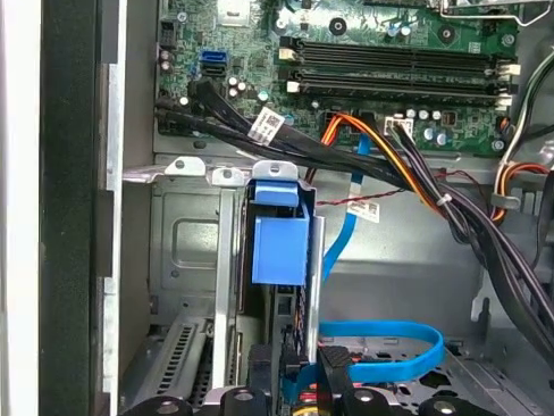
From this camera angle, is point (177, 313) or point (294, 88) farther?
point (177, 313)

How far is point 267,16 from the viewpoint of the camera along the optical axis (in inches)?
11.82

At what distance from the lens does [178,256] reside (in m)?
0.332

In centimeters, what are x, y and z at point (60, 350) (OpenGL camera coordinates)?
(-7.8, -5.1, -16.0)

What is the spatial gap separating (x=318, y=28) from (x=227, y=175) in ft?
0.579

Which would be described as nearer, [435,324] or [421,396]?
[421,396]

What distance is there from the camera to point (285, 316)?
18.5 cm

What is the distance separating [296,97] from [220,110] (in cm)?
7.2

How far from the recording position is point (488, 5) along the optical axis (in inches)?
11.70

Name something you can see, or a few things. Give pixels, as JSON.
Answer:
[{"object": "flat blue cable", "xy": [395, 372]}]

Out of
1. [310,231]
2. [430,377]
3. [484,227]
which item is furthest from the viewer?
[430,377]

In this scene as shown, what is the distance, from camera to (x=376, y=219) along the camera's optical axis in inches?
11.01

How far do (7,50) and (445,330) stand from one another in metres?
0.387

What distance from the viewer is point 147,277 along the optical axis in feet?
1.023

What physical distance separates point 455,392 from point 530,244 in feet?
0.344

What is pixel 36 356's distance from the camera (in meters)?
0.160

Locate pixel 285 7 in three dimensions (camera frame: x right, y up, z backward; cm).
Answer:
(0.6, 13.6, -30.0)

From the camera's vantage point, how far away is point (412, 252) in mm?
344
